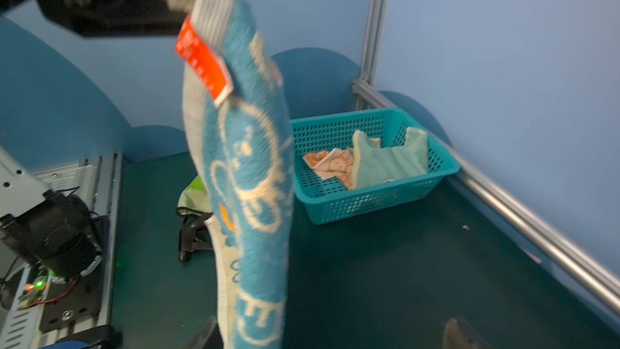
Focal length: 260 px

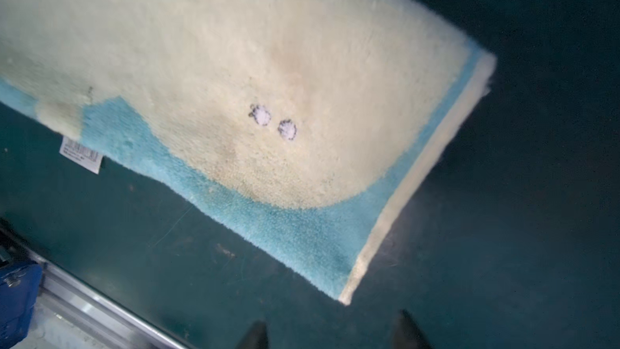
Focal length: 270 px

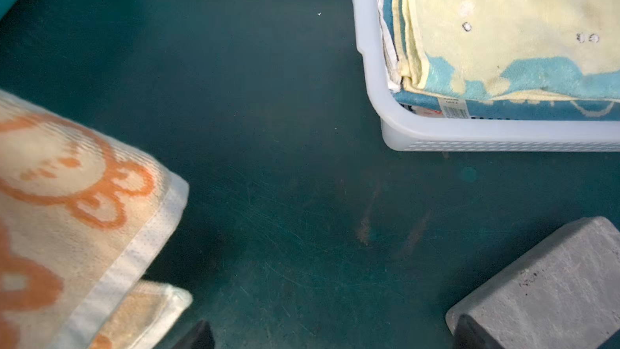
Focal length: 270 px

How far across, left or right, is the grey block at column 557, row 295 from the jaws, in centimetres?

18.1 centimeters right.

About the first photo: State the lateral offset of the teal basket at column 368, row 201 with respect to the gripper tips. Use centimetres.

9.8 centimeters right.

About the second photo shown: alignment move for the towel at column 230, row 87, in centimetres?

4.1 centimeters left, 6.9 centimeters up.

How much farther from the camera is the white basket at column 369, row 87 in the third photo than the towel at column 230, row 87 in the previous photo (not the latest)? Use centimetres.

4.6 centimeters.

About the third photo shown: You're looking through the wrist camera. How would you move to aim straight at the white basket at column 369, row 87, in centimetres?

3.2 centimeters right, 6.2 centimeters up.

